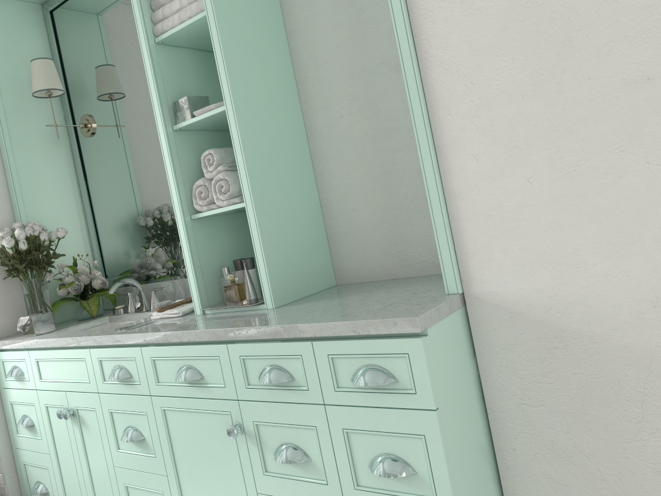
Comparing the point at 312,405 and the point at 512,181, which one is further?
the point at 312,405

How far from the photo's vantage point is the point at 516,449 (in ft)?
5.96

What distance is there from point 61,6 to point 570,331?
3587 millimetres

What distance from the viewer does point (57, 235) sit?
330cm

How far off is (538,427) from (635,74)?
1066mm

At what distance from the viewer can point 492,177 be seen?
175 centimetres

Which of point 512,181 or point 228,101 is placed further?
point 228,101

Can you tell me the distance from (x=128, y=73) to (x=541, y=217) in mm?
2620

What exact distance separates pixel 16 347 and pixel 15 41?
6.31ft

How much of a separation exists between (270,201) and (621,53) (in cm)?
140

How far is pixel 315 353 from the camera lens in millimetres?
1854

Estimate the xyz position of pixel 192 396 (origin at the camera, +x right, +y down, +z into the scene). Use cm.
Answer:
(-54, 68, 226)

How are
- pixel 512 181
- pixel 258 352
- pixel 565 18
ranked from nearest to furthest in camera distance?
1. pixel 565 18
2. pixel 512 181
3. pixel 258 352

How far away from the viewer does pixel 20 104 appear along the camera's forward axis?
3.58m

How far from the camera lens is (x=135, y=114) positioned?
11.1 ft

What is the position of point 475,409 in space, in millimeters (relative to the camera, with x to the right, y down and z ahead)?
(462, 590, 1822)

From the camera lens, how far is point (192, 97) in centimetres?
256

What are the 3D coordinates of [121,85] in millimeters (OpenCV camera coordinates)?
(-1254, -828, 3425)

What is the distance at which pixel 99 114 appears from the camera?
3589 millimetres

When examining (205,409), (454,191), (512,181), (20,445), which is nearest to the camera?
(512,181)

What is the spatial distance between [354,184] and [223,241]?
705 millimetres

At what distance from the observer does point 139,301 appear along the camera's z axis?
3262mm

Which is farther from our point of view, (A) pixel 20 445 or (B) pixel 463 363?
(A) pixel 20 445
